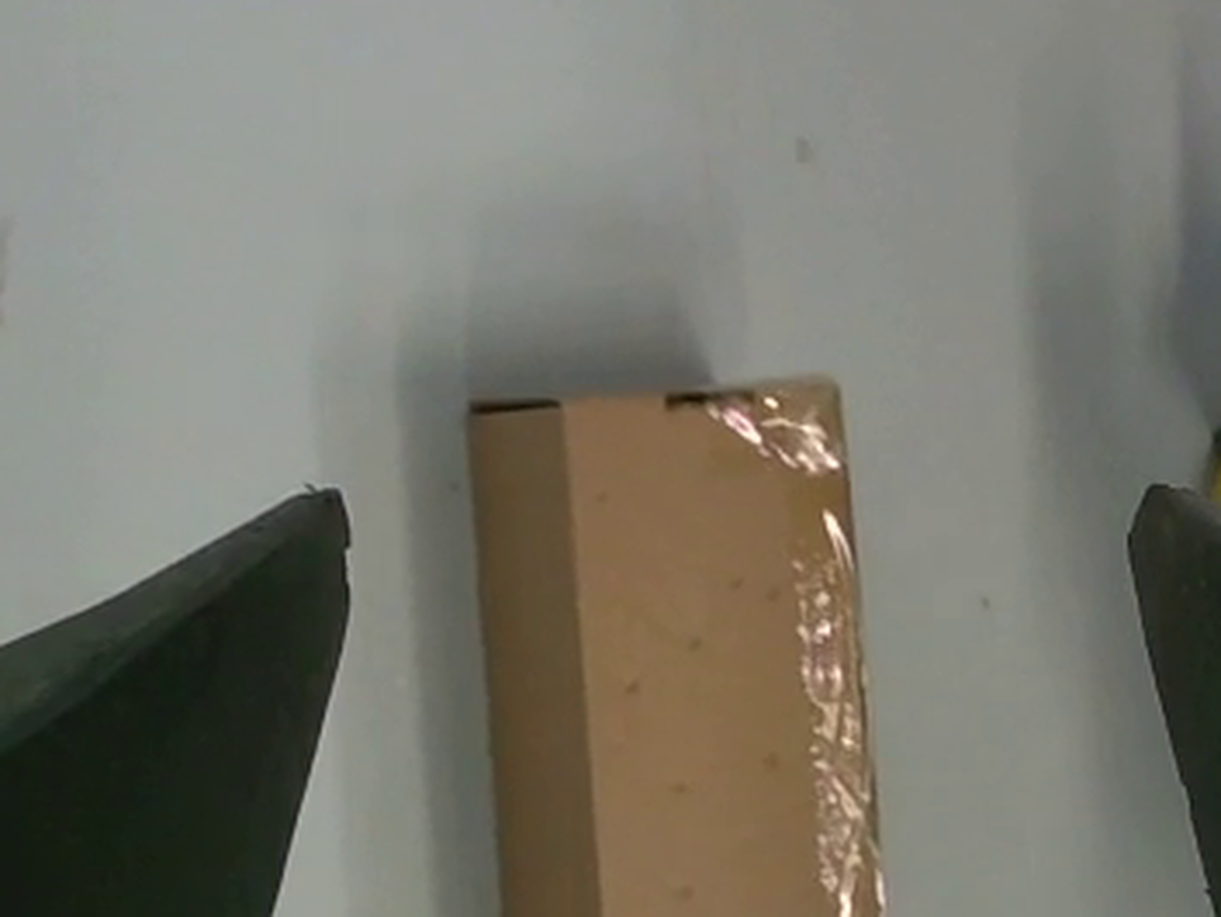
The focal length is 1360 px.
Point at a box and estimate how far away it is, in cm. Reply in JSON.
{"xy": [665, 538], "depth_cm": 35.0}
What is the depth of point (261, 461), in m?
0.336
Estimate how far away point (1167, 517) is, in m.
0.137
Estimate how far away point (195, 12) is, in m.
0.337
